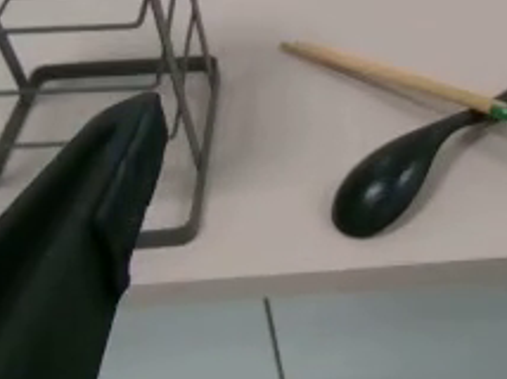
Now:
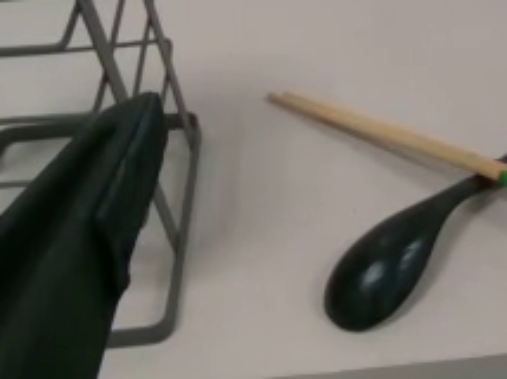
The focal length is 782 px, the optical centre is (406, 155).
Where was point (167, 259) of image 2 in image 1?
[190, 176]
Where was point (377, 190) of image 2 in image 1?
[380, 121]
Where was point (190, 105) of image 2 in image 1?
[212, 49]
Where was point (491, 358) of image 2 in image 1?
[480, 260]
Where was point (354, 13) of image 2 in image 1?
out of view
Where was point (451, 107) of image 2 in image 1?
[448, 57]
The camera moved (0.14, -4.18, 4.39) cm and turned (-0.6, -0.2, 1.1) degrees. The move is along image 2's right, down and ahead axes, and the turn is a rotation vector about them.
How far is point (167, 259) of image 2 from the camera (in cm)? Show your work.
In image 1: (190, 176)
Lens distortion: small
Corrected for the turn = (190, 176) rotated by (0.6, 0.2, -1.1) degrees = (193, 172)
Shift in y = 172 - 259 = -87 px
Pixels from centre = 172 - 155 = 17 px
Depth = (focal length * move down - pixels from centre * move ahead) / shift = (782 * (-4.18) - 17 * 4.39) / (-87) = (-3268.76 - 74.63) / (-87) = -3343.39 / (-87) = 38.4 cm
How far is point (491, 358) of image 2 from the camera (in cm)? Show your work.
In image 1: (480, 260)
Lens distortion: small
Corrected for the turn = (480, 260) rotated by (0.6, 0.2, -1.1) degrees = (485, 250)
Shift in y = 250 - 358 = -108 px
Pixels from centre = 250 - 155 = 95 px
Depth = (focal length * move down - pixels from centre * move ahead) / shift = (782 * (-4.18) - 95 * 4.39) / (-108) = (-3268.76 - 417.05) / (-108) = -3685.81 / (-108) = 34.1 cm
